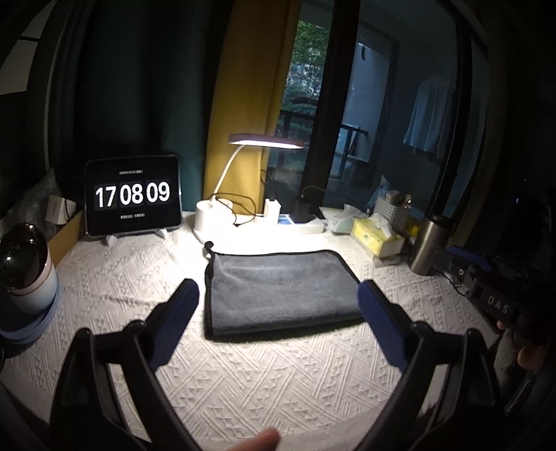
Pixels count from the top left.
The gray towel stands 1.1 inches high.
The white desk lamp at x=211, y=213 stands 9.7 inches high.
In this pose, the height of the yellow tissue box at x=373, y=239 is 3.0 inches.
